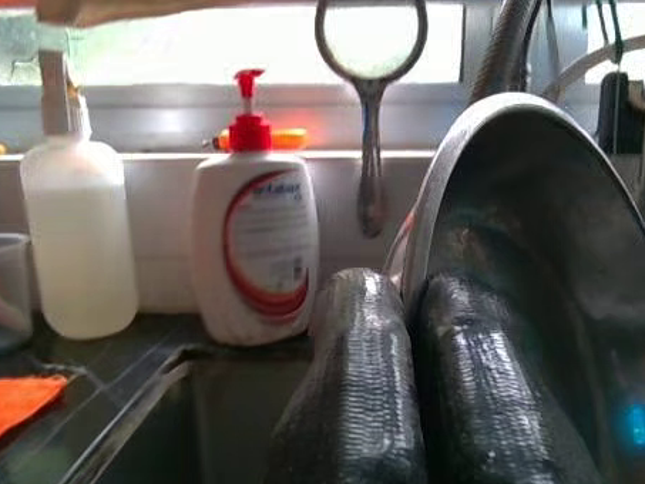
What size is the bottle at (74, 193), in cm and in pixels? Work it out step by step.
Actual span ≈ 20.6 cm
Edges: (52, 51), (97, 335)
Span in pixels = √((97 - 52)² + (335 - 51)²) = 288 px
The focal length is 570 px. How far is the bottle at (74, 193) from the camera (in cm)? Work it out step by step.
Distance = focal length · actual span / span in pixels = 570 · 20.6 / 288 = 40.8 cm
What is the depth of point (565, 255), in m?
0.22
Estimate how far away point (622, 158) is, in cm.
41.7
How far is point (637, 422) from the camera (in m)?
0.22
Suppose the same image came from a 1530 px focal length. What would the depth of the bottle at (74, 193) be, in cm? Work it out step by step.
Distance = focal length · actual span / span in pixels = 1530 · 20.6 / 288 = 109.4 cm
